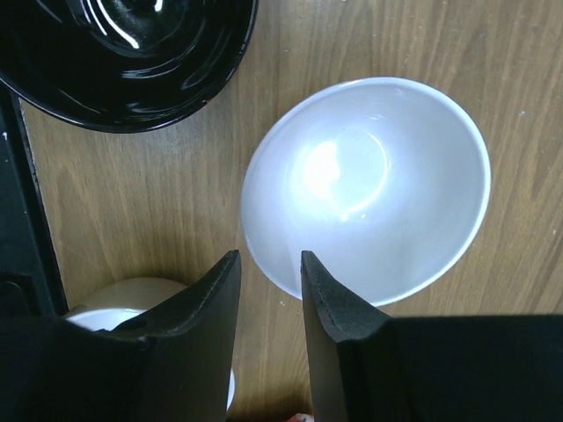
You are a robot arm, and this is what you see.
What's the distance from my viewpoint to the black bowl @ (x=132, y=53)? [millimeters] 168 mm
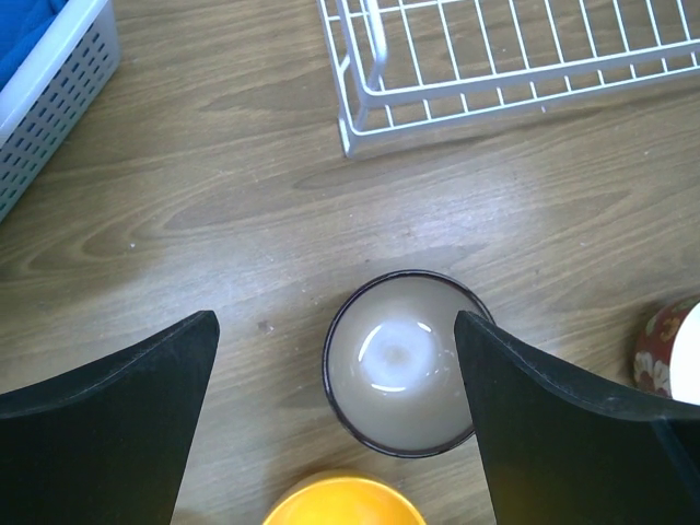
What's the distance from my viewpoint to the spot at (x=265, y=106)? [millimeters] 317 mm
